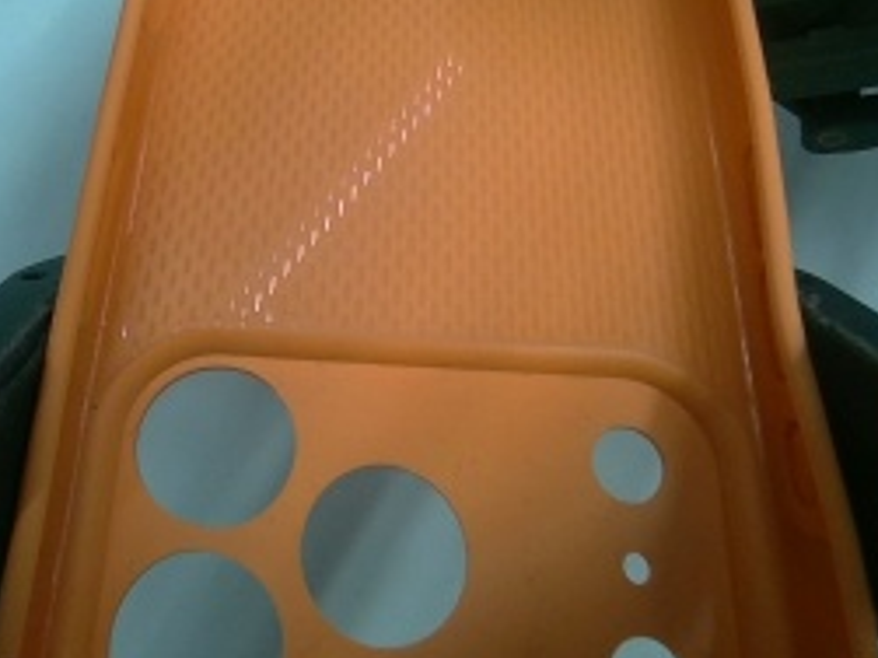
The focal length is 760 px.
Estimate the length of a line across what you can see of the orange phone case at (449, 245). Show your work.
Physical span ≈ 7.5 cm
Endpoints: (71, 245), (788, 245)
Apparent span = 788 - 71 = 717 px
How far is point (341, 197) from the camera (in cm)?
8.9
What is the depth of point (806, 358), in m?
0.08
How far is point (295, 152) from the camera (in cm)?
9.0
